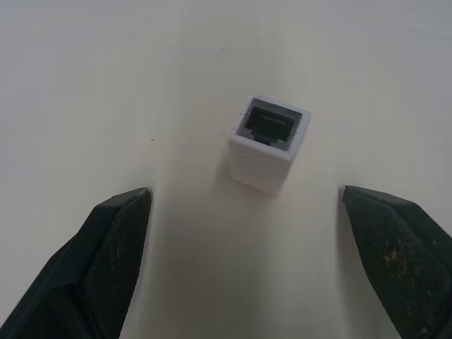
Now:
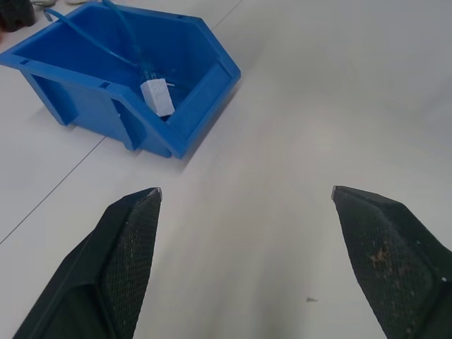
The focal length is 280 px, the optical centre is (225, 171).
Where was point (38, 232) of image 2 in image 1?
out of view
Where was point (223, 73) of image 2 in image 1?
out of view
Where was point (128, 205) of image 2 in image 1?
on the gripper
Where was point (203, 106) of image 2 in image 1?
out of view
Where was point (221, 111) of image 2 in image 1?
out of view
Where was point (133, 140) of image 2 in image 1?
out of view
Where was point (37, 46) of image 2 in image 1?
out of view
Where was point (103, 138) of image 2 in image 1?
out of view
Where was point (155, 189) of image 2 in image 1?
on the gripper
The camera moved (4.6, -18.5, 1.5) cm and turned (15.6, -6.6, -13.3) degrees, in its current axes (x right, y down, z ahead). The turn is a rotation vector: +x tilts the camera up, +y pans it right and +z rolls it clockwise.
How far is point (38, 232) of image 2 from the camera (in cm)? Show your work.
Match in image 1: out of view, so can't triangulate
Depth by eye: about 22.5 cm
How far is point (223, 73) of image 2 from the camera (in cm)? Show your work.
Match in image 1: out of view, so can't triangulate
Depth by eye: about 27.5 cm
